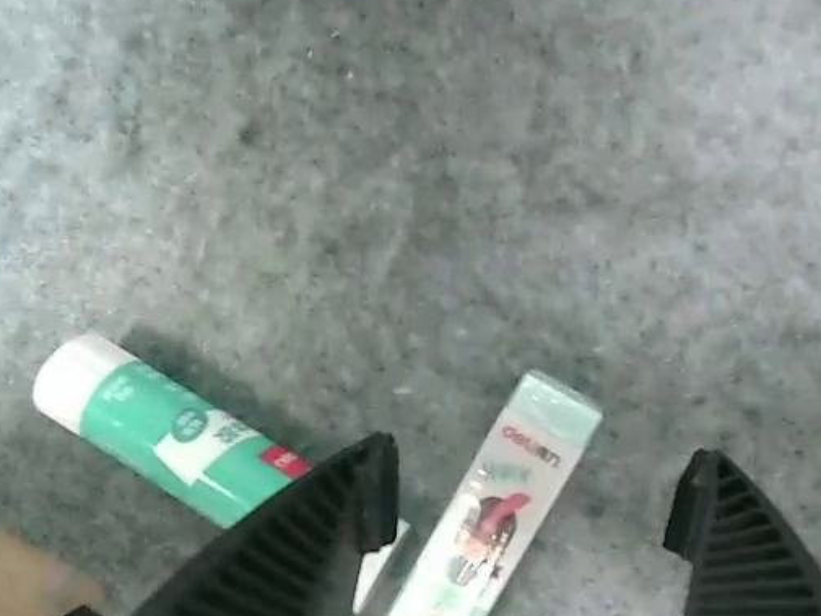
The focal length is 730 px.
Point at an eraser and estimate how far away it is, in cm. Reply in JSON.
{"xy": [532, 449], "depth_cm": 13.4}
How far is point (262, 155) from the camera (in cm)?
15.9
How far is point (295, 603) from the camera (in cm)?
9.2
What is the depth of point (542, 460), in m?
0.13
